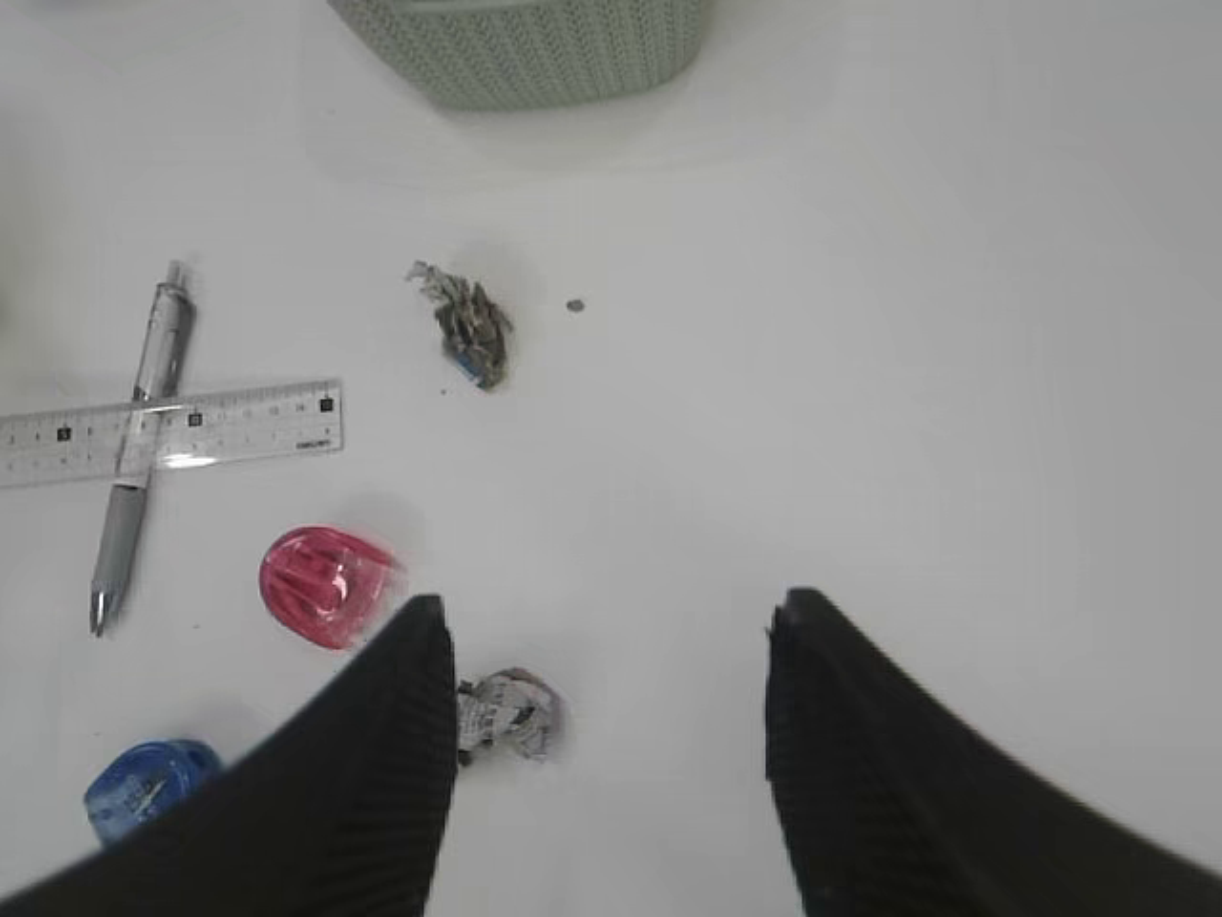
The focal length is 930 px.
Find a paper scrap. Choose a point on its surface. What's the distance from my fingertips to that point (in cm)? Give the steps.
Where the fingertips would meet: at (606, 619), depth ≈ 12.1 cm
Paper scrap: at (508, 713), depth ≈ 29.0 cm
Forward = object depth - fingertip depth = 29.0 - 12.1 = 16.9 cm
Right of the fingertips ≈ -3.2 cm
Down from the fingertips ≈ 6.4 cm
Total distance = √(forward² + right² + down²) = √(16.9² + (-3.2)² + 6.4²) = 18.4 cm
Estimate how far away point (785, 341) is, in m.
0.34
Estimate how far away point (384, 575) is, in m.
0.33
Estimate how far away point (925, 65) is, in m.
0.36
